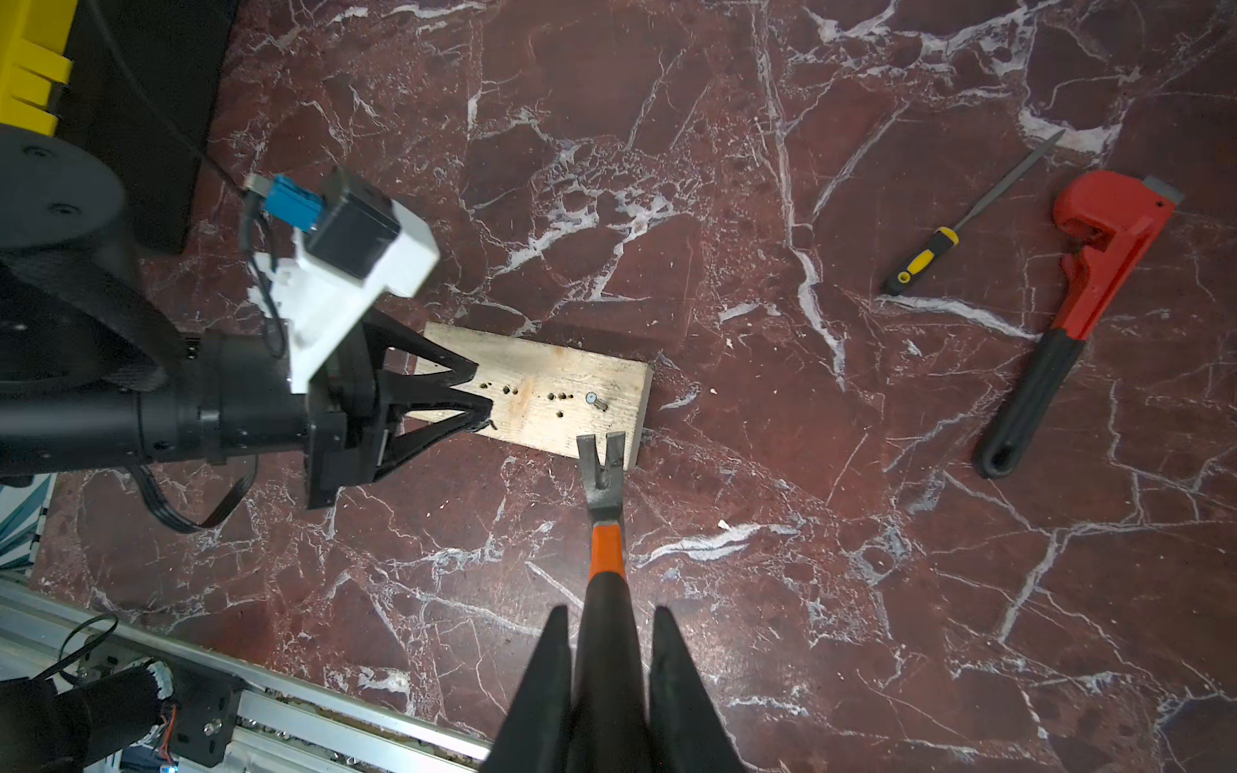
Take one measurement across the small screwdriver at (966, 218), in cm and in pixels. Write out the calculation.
Physical size: about 18.1 cm
Edges: (885, 292), (1064, 131)
Size in the image = sqrt((1064 - 885)^2 + (292 - 131)^2) = 241 px
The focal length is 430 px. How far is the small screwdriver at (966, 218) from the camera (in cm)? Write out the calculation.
Distance from the camera = focal length * physical size / size in the image = 430 * 18.1 / 241 = 32.3 cm
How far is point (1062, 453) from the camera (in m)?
0.308
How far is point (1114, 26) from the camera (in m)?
0.337
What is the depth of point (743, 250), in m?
0.375
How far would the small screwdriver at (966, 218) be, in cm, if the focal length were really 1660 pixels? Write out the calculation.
Distance from the camera = focal length * physical size / size in the image = 1660 * 18.1 / 241 = 124.7 cm
